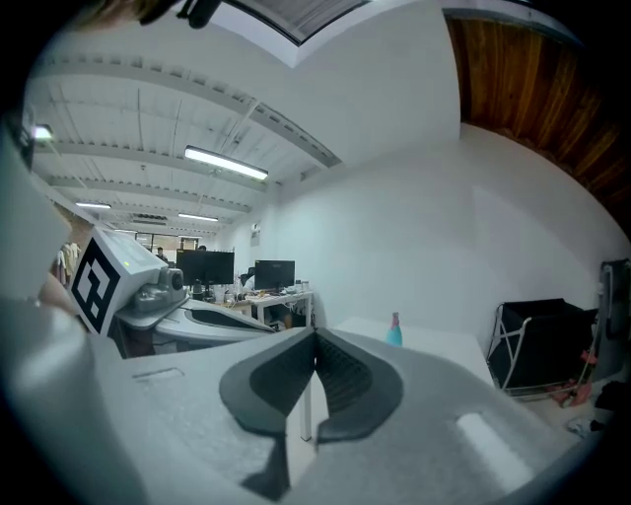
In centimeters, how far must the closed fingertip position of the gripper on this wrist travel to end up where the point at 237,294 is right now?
155.1

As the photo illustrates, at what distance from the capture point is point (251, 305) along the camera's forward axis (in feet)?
4.708

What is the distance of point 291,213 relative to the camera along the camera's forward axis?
2690 mm

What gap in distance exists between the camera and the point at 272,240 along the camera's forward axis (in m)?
2.896

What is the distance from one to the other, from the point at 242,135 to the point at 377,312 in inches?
113.62

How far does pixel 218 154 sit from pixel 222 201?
2514 millimetres

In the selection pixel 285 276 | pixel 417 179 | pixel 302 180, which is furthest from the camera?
pixel 302 180

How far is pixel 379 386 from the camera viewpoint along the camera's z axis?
0.197ft

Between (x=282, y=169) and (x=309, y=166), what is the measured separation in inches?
19.81

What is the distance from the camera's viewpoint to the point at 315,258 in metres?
2.267

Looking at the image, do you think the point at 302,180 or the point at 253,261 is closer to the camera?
the point at 302,180

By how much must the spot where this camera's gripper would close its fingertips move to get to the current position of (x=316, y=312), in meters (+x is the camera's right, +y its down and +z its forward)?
(0.006, 0.865, 2.089)

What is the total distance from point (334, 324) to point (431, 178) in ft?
7.151

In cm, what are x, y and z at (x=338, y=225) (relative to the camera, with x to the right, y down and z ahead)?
(29.7, -37.5, 201.2)

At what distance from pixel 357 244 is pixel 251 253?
2501 millimetres

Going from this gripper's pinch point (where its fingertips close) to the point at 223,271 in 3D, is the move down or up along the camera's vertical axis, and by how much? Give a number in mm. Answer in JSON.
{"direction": "down", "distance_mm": 154}

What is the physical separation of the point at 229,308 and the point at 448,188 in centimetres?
244.3

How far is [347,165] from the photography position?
1.886 meters

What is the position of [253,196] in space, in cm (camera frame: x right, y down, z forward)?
(-159.4, -141.0, 346.0)

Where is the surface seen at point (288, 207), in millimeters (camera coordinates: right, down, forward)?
(-550, -864, 2758)

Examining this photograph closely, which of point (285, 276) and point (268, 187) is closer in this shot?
point (285, 276)

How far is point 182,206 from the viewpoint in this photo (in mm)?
3472

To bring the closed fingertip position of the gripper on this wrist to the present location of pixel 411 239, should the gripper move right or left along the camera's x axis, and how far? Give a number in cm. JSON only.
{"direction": "right", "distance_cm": 99.3}

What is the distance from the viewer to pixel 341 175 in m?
2.010

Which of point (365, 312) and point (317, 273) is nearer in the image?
point (365, 312)

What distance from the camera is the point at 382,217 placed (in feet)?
5.300

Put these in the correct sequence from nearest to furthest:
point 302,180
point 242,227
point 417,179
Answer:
point 417,179 < point 302,180 < point 242,227
